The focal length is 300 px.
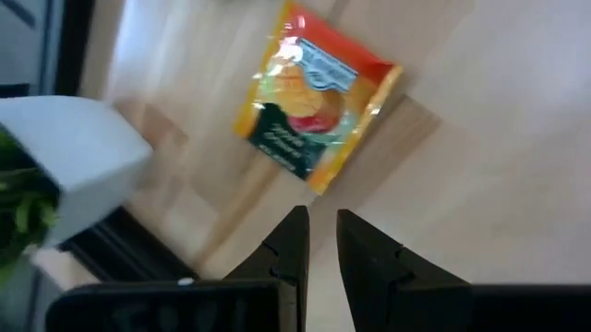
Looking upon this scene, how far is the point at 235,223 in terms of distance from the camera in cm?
22.8

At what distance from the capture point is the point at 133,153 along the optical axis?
0.200 meters

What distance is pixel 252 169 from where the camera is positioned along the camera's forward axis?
21.1 centimetres

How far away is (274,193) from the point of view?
210mm

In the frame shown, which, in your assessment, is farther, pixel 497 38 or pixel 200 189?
pixel 200 189

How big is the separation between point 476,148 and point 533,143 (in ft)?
0.084

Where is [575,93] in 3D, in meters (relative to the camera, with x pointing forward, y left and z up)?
(0.139, -0.130, 0.036)

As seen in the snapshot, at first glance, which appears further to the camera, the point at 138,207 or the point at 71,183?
the point at 138,207

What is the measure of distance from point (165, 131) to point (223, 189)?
2.55 inches

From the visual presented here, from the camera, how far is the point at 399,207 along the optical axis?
18.1 cm

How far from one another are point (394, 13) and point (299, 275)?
0.150m

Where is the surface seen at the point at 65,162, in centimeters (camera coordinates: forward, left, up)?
(16.3, 12.8, 0.4)

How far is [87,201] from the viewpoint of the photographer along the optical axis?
186 millimetres

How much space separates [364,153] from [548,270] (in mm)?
117

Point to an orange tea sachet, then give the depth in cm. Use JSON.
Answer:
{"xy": [314, 110], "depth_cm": 18.3}

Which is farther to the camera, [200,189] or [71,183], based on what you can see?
[200,189]

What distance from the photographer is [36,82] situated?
0.255 meters

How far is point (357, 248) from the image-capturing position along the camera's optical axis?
80 mm
